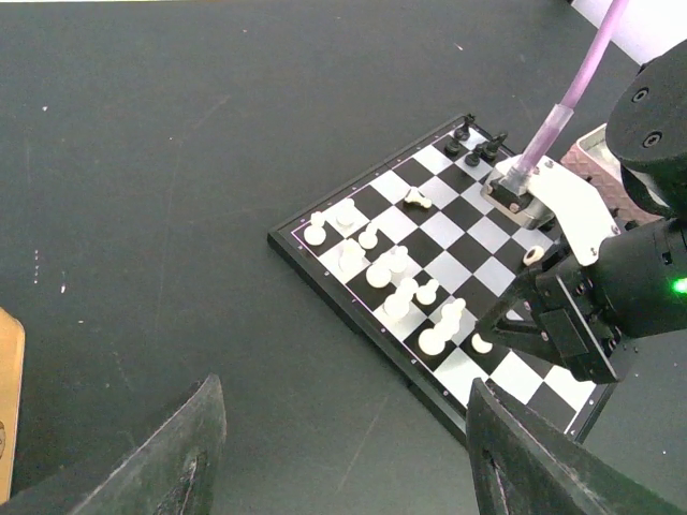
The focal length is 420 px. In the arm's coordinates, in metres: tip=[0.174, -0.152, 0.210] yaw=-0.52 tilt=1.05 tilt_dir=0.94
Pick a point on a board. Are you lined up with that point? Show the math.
Board: pixel (464, 244)
Spot straight below the gripper: (285, 490)
Offset right in the image ≈ 0.140 m
Offset up in the image ≈ 0.199 m
Image right, in the arm's axes = (cos(yaw), sin(yaw)) = (cos(-0.52), sin(-0.52)) = (0.868, -0.497)
Image up, in the arm's axes = (-sin(yaw), cos(yaw)) = (0.497, 0.868)
Move = offset right * image right + offset up * image up = 0.140 * (0.868, -0.497) + 0.199 * (0.497, 0.868) = (0.220, 0.103) m
Goal = tip + move = (0.174, -0.152) + (0.220, 0.103) = (0.394, -0.049) m
Distance to move = sqrt(0.220^2 + 0.103^2) = 0.243 m
Lined up (within 0.02 m)? 0.243 >= 0.02, so no
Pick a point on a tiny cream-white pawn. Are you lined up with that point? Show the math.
Tiny cream-white pawn: pixel (316, 235)
Spot straight below the gripper: (285, 490)
Offset right in the image ≈ 0.006 m
Offset up in the image ≈ 0.183 m
Image right, in the arm's axes = (cos(yaw), sin(yaw)) = (cos(-0.52), sin(-0.52)) = (0.868, -0.497)
Image up, in the arm's axes = (-sin(yaw), cos(yaw)) = (0.497, 0.868)
Move = offset right * image right + offset up * image up = 0.006 * (0.868, -0.497) + 0.183 * (0.497, 0.868) = (0.096, 0.156) m
Goal = tip + move = (0.174, -0.152) + (0.096, 0.156) = (0.270, 0.004) m
Distance to move = sqrt(0.096^2 + 0.156^2) = 0.183 m
Lined up (within 0.02 m)? 0.183 >= 0.02, so no
